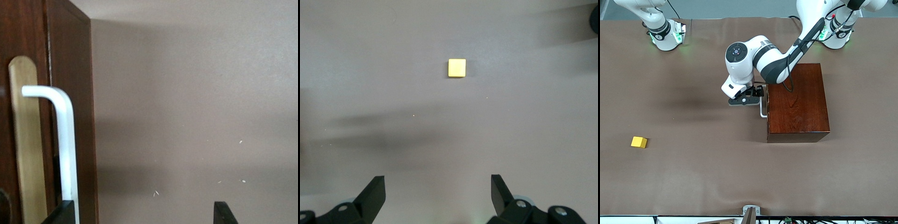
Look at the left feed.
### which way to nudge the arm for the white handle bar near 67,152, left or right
left

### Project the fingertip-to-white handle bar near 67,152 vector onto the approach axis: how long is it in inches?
0.2 inches

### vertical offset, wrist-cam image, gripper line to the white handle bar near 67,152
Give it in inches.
1.7 inches up

